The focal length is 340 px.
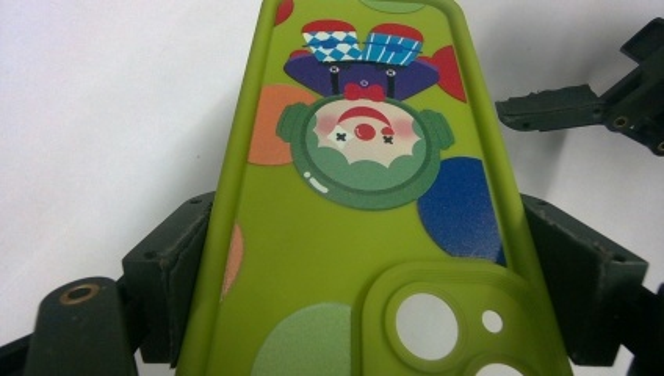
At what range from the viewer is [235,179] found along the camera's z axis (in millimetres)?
78

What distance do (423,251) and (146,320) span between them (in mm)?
55

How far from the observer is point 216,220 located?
0.242 ft

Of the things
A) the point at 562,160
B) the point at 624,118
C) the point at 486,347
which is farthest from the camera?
the point at 562,160

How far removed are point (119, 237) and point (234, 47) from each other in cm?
12.7

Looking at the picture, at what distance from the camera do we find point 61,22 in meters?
0.206

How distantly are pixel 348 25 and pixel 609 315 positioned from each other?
0.314ft

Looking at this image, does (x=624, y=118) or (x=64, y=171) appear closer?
(x=624, y=118)

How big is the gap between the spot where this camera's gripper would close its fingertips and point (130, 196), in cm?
12.0

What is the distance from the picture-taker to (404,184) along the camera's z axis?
0.078m

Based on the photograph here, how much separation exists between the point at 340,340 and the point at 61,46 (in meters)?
0.239

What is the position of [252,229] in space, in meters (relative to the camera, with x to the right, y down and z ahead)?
(-0.017, 0.009, 0.074)

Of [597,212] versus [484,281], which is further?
[597,212]

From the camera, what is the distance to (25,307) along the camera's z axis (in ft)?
0.469

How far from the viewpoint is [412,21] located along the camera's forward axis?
4.19 inches

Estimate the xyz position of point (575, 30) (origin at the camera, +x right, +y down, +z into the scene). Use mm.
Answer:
(175, -113, 242)

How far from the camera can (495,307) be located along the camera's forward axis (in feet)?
0.215

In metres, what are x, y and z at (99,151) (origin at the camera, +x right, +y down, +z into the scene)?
(-0.120, -0.019, 0.174)

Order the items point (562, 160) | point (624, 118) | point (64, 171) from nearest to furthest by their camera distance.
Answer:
point (624, 118) < point (64, 171) < point (562, 160)

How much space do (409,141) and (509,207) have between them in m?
0.027

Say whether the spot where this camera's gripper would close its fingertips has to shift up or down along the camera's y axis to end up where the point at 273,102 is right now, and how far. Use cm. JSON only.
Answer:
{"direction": "up", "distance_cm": 3.0}

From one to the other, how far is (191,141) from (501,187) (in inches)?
6.12

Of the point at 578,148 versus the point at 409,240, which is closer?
the point at 409,240

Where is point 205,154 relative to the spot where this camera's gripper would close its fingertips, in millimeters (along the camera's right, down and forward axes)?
(-76, -25, 65)

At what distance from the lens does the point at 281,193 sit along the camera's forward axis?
0.254 feet

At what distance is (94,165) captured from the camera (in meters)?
0.171

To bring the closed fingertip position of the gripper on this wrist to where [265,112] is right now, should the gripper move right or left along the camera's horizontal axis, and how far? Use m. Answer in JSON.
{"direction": "left", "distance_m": 0.027}
